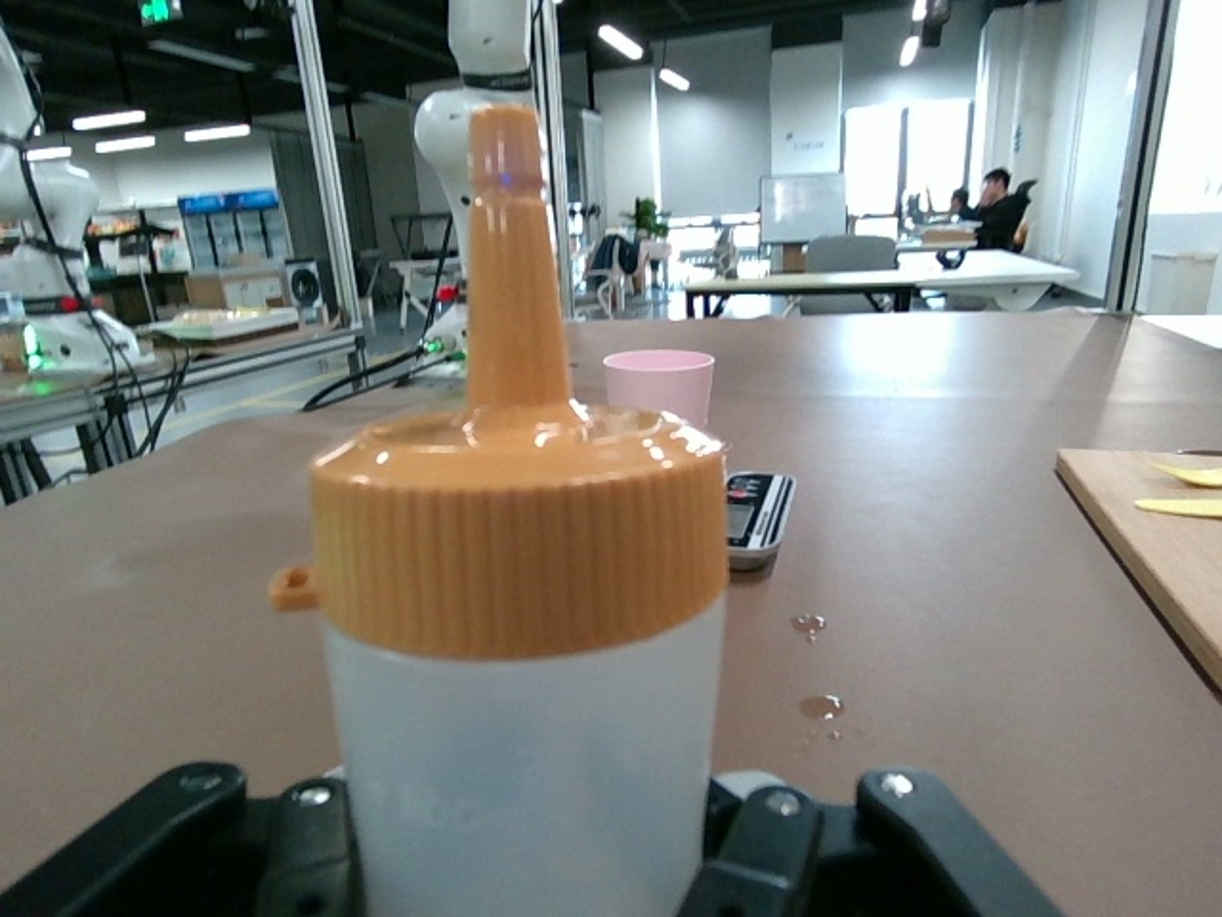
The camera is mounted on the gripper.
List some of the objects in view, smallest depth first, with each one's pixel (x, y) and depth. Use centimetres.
wooden cutting board: [1175, 560], 40.8 cm
pink cup: [678, 383], 47.4 cm
yellow knife: [1179, 507], 47.5 cm
digital kitchen scale: [758, 505], 51.2 cm

